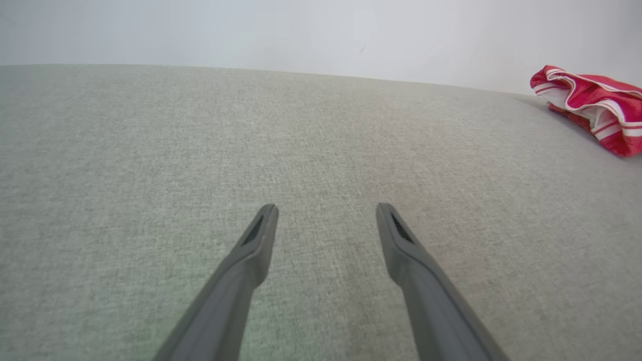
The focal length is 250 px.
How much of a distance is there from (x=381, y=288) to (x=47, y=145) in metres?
0.206

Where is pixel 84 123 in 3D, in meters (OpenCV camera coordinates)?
(-0.158, -0.033, 0.161)

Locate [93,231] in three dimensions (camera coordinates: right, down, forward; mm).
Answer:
(-100, 26, 106)

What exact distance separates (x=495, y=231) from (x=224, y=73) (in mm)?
275

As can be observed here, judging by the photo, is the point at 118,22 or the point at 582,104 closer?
the point at 582,104

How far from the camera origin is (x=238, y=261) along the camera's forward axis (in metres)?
0.073

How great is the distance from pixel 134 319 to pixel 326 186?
103 millimetres

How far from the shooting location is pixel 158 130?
0.539ft

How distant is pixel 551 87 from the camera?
1.115 ft

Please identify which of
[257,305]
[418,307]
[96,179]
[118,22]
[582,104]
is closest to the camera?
[418,307]

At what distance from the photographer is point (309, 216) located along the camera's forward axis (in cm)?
12.8

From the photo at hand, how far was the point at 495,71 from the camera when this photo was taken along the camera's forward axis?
628 millimetres

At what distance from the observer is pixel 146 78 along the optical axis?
23.3 centimetres

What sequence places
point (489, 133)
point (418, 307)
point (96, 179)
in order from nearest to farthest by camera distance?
1. point (418, 307)
2. point (96, 179)
3. point (489, 133)

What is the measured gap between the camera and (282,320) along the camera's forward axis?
3.65 inches

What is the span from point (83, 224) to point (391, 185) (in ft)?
0.527

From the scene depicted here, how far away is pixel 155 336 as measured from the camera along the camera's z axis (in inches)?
3.27

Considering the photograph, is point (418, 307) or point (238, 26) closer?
point (418, 307)

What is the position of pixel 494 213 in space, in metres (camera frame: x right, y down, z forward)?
(0.111, 0.026, 0.154)

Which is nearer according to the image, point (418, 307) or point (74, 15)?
point (418, 307)

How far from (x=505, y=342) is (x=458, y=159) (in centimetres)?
12.7

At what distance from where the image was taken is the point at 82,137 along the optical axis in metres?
0.150

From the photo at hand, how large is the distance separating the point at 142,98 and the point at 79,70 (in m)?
0.113
